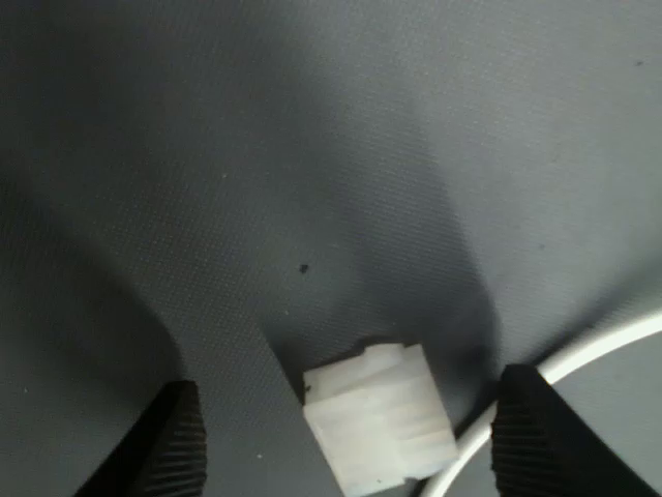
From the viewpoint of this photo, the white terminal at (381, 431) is 11.7cm away.
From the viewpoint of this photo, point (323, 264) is 11.4cm away.
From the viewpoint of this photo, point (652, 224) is 11.2cm away.
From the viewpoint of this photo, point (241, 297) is 11.6cm away.
